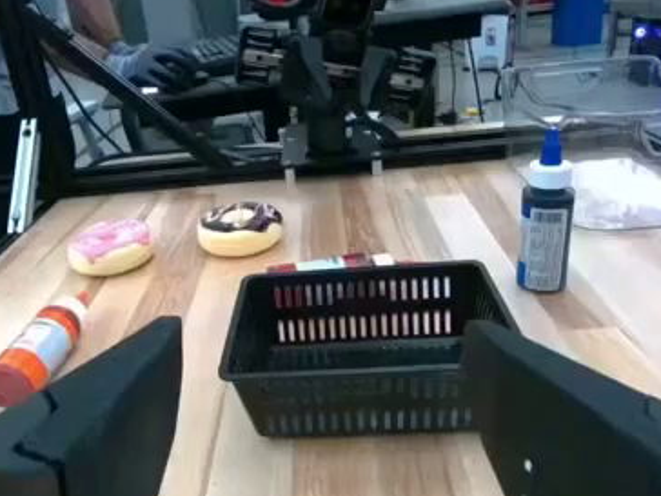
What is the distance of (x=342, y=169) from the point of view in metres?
0.755

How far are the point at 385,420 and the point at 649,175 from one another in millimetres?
369

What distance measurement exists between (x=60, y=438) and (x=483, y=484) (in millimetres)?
276

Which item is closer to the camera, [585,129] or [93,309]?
[93,309]

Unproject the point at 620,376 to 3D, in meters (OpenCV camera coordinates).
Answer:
(0.169, 0.076, 0.366)

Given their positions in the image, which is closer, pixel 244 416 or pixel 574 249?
pixel 244 416

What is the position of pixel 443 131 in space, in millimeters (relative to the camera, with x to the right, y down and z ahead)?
(152, -158, 823)

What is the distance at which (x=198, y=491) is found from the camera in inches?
11.80

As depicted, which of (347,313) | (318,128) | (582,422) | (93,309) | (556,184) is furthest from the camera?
(318,128)

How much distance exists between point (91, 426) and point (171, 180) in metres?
0.722

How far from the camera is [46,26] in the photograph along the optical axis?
664 mm

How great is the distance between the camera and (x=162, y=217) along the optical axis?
0.664 meters

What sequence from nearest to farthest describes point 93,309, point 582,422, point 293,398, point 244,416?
point 582,422 → point 293,398 → point 244,416 → point 93,309

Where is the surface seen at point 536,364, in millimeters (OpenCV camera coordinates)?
(29, 17, 88)

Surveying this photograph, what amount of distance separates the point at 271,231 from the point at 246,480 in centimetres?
28.3

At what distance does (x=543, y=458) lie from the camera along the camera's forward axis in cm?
8.4

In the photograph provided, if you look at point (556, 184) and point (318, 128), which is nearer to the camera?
point (556, 184)

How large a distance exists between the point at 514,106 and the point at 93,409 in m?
0.694

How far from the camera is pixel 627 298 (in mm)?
445

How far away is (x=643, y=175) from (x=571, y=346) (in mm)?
227

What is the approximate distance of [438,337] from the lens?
1.312 feet

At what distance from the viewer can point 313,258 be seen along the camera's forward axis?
0.538 meters

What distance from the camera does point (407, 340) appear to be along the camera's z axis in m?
0.397
